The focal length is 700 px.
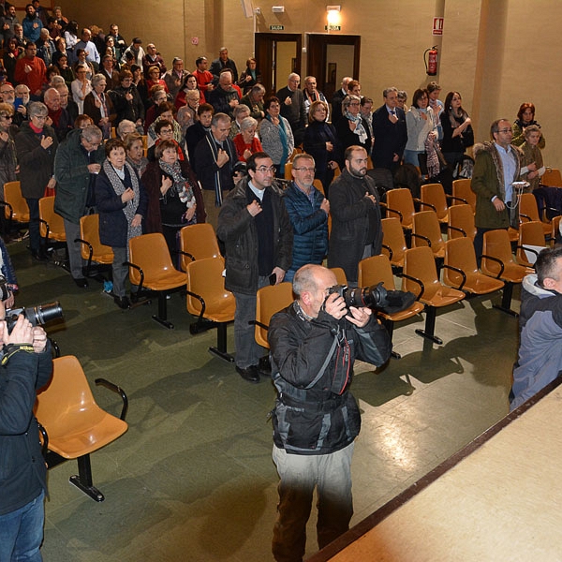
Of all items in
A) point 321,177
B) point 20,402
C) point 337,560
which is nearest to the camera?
point 337,560

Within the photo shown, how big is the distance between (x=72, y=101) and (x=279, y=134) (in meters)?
3.34

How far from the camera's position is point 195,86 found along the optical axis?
1137 cm

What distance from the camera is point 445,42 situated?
11852 mm

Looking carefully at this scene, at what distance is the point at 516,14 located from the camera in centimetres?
1138

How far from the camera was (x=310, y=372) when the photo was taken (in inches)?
119

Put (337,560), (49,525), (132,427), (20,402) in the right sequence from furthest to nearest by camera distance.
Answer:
1. (132,427)
2. (49,525)
3. (20,402)
4. (337,560)

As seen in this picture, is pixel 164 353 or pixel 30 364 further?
pixel 164 353

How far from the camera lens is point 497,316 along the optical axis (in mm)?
6742

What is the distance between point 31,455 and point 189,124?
6.85 metres

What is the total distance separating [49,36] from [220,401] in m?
12.0

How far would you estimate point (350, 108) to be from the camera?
8.91 metres

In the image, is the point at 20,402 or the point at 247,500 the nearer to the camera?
the point at 20,402

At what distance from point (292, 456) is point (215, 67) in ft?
38.3

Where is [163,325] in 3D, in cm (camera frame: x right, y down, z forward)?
(-105, 40, 622)

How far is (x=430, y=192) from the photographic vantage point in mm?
8820

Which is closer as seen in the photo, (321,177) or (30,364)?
(30,364)

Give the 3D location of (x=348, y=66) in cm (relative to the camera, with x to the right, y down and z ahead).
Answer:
(138, -438, 1422)

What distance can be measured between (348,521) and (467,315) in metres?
3.74

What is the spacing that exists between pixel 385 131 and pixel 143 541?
6.81m

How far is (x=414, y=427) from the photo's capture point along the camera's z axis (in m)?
4.80

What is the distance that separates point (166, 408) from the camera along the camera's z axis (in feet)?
16.1

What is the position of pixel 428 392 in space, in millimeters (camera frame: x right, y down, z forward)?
(1114, 845, 5273)
